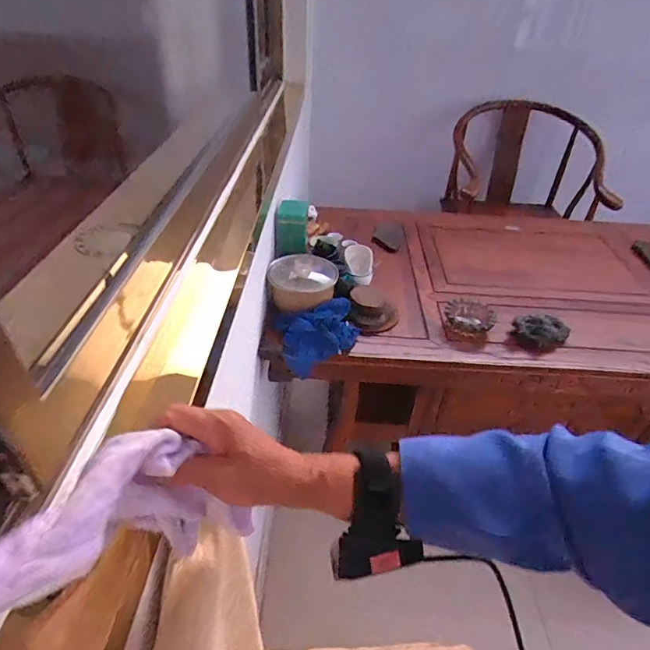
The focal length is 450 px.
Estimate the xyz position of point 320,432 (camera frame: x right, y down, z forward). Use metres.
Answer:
(-0.016, 0.403, 1.668)

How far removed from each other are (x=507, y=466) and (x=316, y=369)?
67.6cm

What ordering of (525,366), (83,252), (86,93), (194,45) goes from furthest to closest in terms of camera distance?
(86,93), (194,45), (525,366), (83,252)

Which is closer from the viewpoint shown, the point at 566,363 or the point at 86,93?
the point at 566,363

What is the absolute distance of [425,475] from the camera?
0.352 meters

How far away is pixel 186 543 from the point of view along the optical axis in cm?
34.5

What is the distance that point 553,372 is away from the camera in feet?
3.239

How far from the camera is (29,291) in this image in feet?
2.192

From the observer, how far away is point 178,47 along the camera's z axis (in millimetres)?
1268

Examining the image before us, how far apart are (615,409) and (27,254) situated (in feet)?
7.800

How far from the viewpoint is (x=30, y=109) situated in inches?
67.61

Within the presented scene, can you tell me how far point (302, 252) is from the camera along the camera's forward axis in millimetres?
1098

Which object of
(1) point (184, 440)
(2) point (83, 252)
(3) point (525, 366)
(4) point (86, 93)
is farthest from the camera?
(4) point (86, 93)

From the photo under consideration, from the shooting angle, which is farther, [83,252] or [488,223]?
[488,223]

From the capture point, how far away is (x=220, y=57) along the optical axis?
4.330 ft

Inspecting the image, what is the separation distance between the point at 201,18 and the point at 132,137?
2.516 feet

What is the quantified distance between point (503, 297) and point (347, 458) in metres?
0.929

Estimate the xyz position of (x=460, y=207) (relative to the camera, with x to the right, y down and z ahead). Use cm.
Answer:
(59.1, -51.2, 199.0)

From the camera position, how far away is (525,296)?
1.181m

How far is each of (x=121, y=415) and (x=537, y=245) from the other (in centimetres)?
120.6

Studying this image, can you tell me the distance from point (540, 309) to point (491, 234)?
342mm

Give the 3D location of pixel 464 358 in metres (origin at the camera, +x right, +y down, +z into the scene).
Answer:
(0.305, 0.073, 0.986)

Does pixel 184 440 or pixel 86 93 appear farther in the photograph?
pixel 86 93
